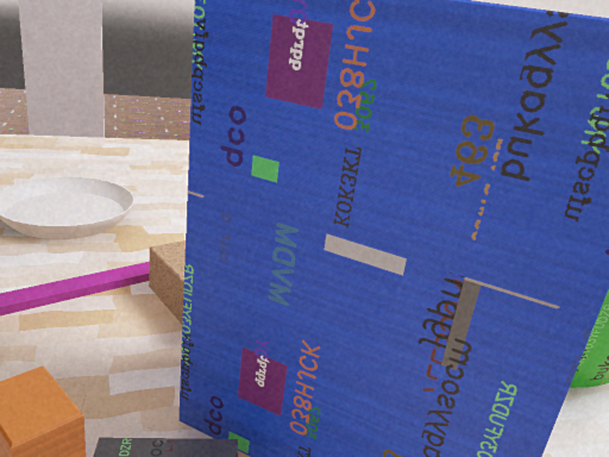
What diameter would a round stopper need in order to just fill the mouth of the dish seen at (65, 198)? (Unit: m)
0.113
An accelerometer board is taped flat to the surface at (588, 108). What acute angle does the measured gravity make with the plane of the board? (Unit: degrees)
0
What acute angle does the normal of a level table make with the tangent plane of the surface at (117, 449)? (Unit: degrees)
90
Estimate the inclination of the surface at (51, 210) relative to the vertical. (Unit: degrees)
90
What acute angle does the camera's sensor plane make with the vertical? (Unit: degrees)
24
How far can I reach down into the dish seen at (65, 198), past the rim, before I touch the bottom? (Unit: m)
0.013
